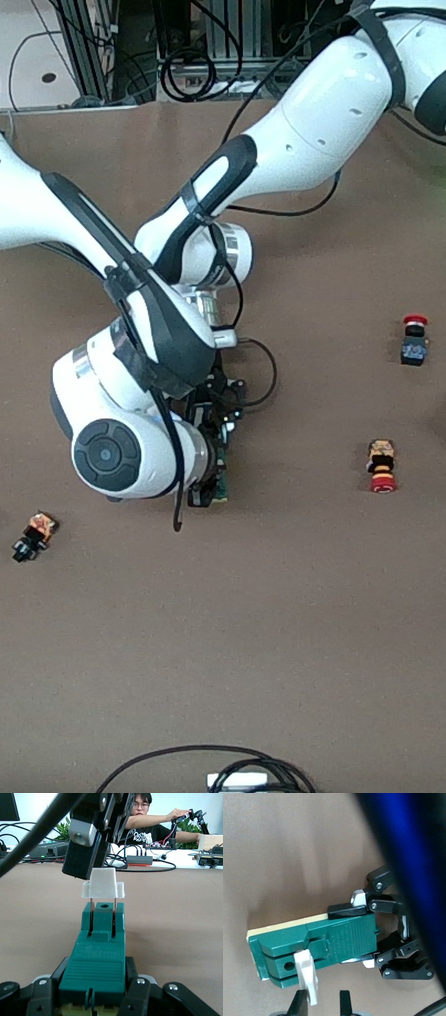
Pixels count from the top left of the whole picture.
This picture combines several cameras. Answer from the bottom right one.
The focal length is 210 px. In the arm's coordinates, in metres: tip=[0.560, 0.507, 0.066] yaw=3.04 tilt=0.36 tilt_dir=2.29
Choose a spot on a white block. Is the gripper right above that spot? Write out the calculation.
White block: pixel (307, 978)
Going straight down, the gripper lands at: (322, 1000)
Gap right in the image ~ -0.010 m
Gap up in the image ~ 0.018 m
Image right, in the arm's axes = (cos(yaw), sin(yaw)) = (cos(3.04), sin(3.04)) = (-0.995, 0.101)
Image up, in the arm's axes = (-sin(yaw), cos(yaw)) = (-0.101, -0.995)
Move = gap right * image right + gap up * image up = -0.010 * (-0.995, 0.101) + 0.018 * (-0.101, -0.995) = (0.008, -0.019) m
New position = tip + move = (0.560, 0.507) + (0.008, -0.019) = (0.568, 0.488) m
Distance to move = sqrt(0.008**2 + (-0.019)**2) = 0.021 m
Lined up (within 0.02 m)? 0.021 >= 0.02, so no
